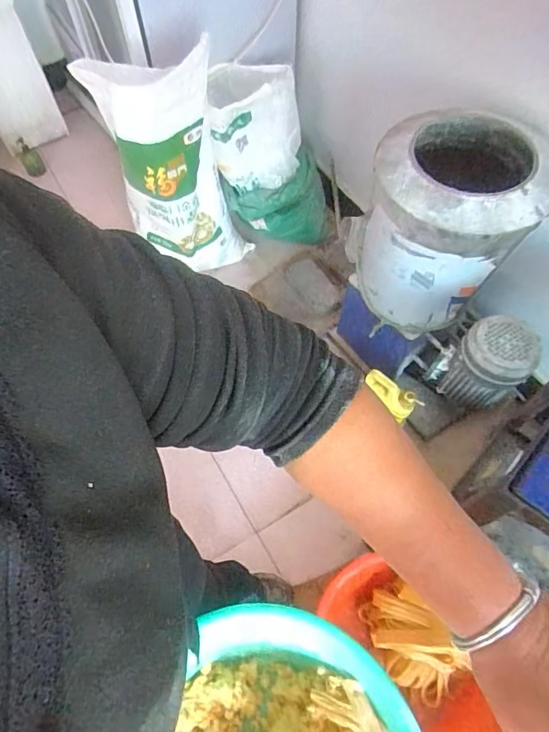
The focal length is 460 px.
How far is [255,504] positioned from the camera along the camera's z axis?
1.284 metres

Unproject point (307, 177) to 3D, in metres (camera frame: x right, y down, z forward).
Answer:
(0.102, -0.610, 1.512)

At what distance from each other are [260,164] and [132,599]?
1.429 m

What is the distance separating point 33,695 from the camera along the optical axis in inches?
5.70

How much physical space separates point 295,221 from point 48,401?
147.3cm

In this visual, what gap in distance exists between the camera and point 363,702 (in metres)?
0.666

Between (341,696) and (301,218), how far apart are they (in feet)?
4.215

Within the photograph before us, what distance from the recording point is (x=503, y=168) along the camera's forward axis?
1.077 meters

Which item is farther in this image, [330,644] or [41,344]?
[330,644]

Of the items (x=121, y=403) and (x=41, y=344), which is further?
(x=121, y=403)

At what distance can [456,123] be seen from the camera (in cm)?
100.9

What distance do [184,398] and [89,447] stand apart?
0.216ft

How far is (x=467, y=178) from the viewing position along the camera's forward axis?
1.113m

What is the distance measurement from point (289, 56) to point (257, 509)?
4.186ft

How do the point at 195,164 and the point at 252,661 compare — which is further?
the point at 195,164

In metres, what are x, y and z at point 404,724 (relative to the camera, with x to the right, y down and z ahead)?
(0.168, 0.467, 0.620)

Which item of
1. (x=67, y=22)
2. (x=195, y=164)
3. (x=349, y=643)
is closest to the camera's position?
(x=349, y=643)

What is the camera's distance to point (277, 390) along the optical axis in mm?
296

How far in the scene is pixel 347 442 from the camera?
306 mm

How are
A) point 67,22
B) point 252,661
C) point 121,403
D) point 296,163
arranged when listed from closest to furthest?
point 121,403 < point 252,661 < point 296,163 < point 67,22

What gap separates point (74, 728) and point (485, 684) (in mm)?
265

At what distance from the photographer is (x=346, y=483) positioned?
318 millimetres

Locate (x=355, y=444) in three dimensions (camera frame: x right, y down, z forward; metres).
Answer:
(0.052, 0.051, 0.306)
